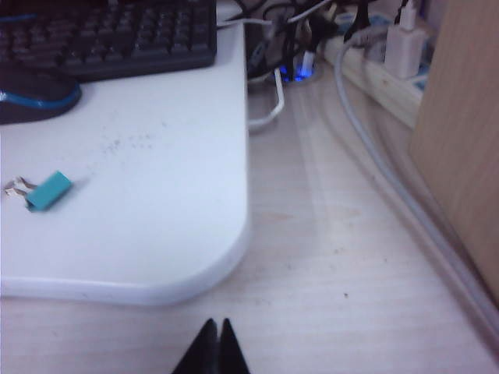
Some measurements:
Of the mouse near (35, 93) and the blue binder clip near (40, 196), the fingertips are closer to the blue binder clip.
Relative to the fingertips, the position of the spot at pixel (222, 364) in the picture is lower.
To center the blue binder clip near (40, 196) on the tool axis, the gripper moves 12.2 cm left and 3.6 cm down.
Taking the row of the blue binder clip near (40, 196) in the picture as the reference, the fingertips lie below it.
